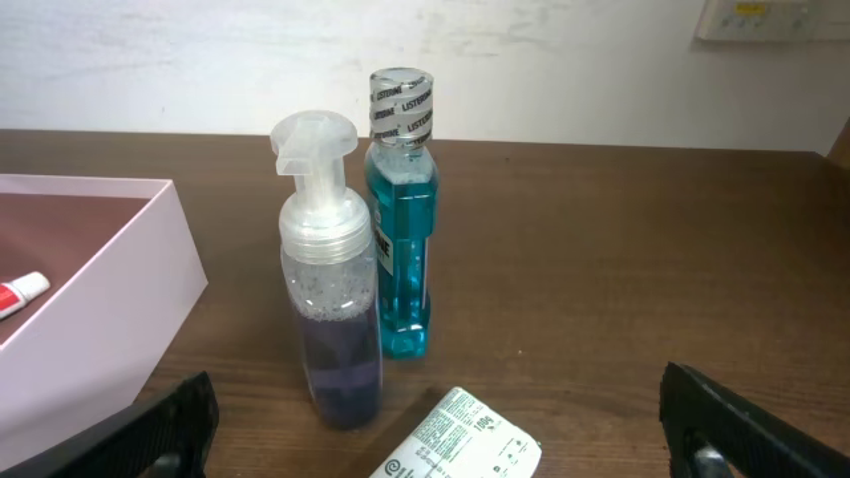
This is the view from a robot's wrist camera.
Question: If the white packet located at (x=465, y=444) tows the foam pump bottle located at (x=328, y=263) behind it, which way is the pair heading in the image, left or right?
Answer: right

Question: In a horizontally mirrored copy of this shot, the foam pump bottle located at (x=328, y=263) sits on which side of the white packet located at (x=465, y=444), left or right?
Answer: right

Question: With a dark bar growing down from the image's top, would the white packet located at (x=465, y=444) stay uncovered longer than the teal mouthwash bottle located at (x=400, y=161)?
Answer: yes

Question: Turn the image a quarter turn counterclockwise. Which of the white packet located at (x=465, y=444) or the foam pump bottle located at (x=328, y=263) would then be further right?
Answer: the white packet

